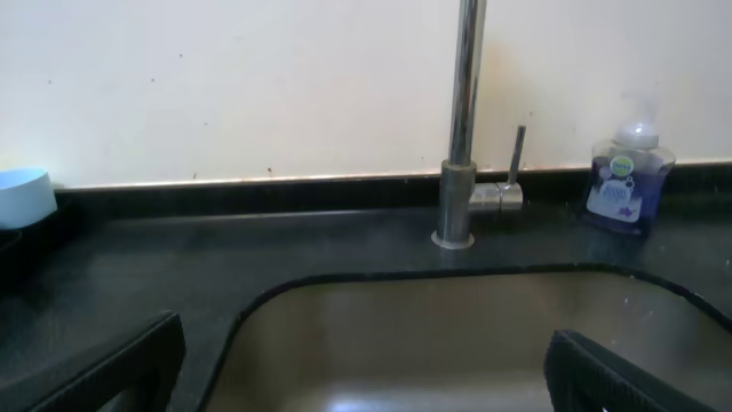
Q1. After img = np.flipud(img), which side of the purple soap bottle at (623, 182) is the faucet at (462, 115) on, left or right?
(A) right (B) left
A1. (B) left

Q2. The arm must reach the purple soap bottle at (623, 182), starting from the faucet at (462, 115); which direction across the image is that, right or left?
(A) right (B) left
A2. (A) right

